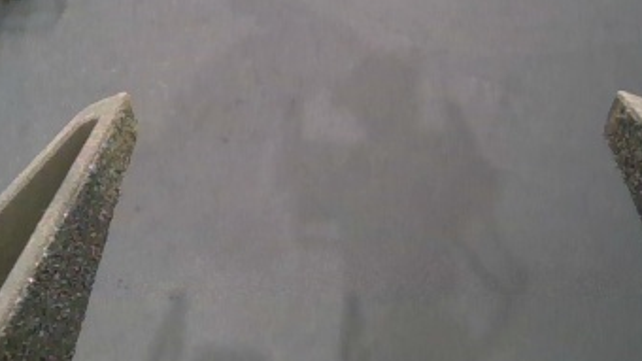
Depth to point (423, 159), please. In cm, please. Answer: 42.1
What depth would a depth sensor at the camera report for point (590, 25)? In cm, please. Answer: 46.4
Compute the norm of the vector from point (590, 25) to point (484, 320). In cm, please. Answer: 23.9
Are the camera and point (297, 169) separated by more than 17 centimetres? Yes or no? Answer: Yes.
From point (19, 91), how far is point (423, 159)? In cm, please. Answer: 27.0
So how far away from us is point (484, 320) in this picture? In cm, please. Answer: 40.3
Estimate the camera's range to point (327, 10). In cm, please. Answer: 43.5
